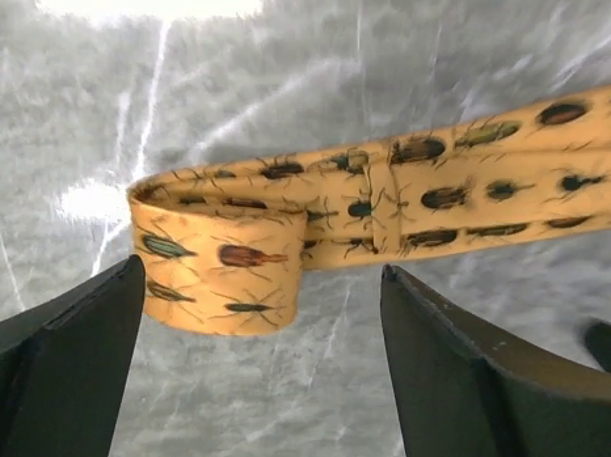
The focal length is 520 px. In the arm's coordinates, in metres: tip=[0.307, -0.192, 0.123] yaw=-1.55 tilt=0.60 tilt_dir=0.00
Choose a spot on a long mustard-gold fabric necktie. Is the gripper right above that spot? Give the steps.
Long mustard-gold fabric necktie: at (602, 157)
Spot straight below the gripper: (266, 213)
Offset right in the image ≈ 0.158 m
Offset up in the image ≈ 0.018 m
Image right, in the arm's axes = (cos(yaw), sin(yaw)) = (cos(-1.55), sin(-1.55)) = (0.021, -1.000)
Image up, in the arm's axes = (-sin(yaw), cos(yaw)) = (1.000, 0.021)
Move = offset right × image right + offset up × image up = 0.158 × (0.021, -1.000) + 0.018 × (1.000, 0.021) = (0.021, -0.158) m
New position = tip + move = (0.307, -0.192) + (0.021, -0.158) = (0.328, -0.350) m
Distance to move = √(0.021² + (-0.158)²) = 0.159 m
Lined up (within 0.02 m)? 0.159 ≥ 0.02, so no
